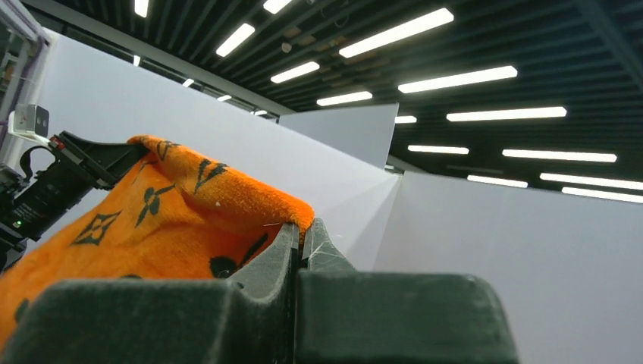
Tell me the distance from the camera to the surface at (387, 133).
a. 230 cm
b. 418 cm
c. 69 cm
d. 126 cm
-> d. 126 cm
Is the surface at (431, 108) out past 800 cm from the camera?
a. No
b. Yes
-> a. No
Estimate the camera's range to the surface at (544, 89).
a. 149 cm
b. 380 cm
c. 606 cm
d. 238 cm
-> d. 238 cm
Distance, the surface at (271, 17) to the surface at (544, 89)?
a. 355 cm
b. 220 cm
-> b. 220 cm
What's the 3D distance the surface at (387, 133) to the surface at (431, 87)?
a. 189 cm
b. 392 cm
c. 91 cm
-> a. 189 cm
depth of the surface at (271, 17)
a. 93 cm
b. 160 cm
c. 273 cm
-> c. 273 cm
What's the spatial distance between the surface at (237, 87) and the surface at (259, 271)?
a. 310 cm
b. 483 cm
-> b. 483 cm
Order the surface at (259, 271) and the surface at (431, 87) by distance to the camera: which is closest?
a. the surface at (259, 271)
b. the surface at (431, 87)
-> a. the surface at (259, 271)
